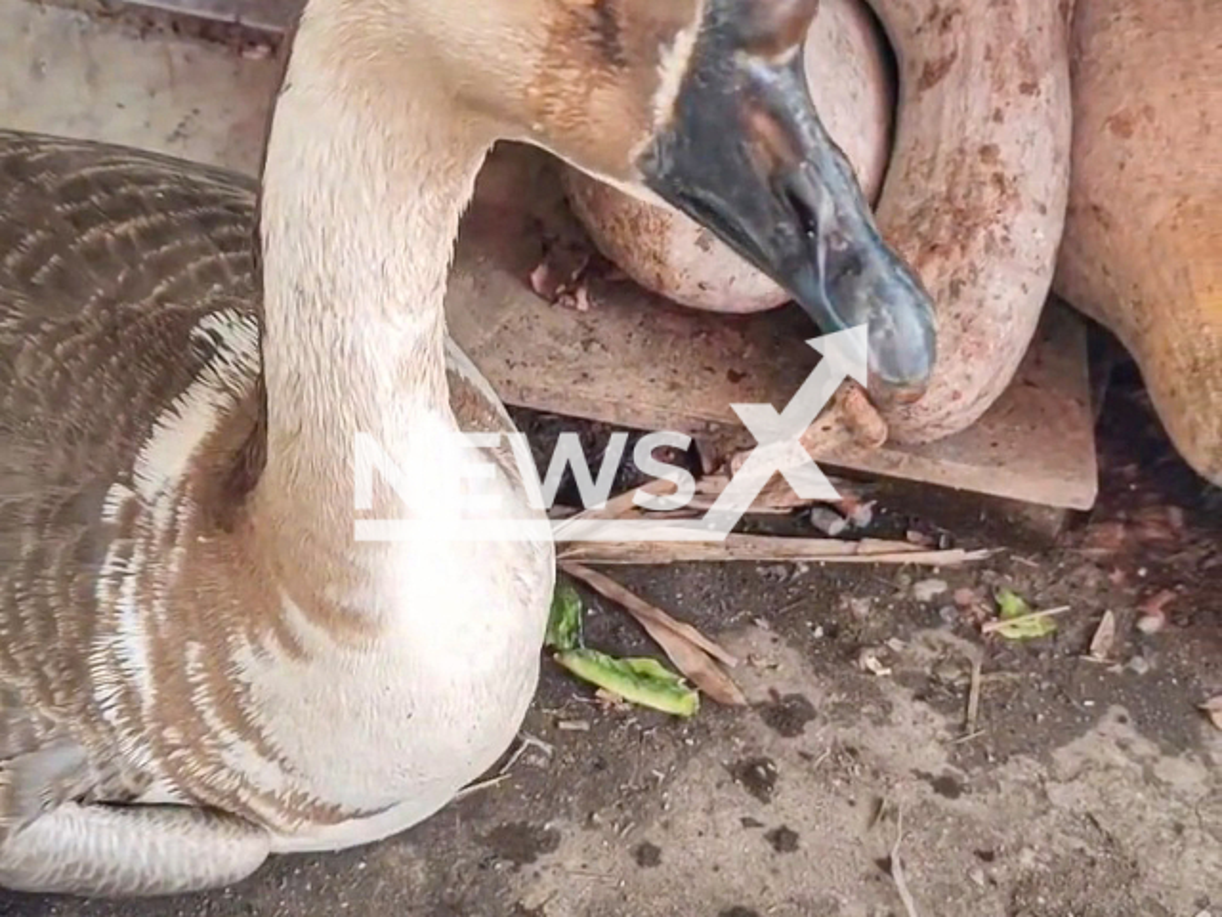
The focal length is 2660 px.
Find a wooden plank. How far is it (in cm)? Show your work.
Pixel: (728, 358)
Opposite edges: (453, 277), (1095, 461)
Span in the image = sqrt((1095 - 453)^2 + (461 - 277)^2) = 668 px
Physical span: about 19.0 cm
Depth = focal length * physical span / span in the image = 2660 * 19.0 / 668 = 75.7 cm
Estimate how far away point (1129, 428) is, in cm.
79.5
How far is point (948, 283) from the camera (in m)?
0.724
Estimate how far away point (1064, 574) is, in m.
0.758
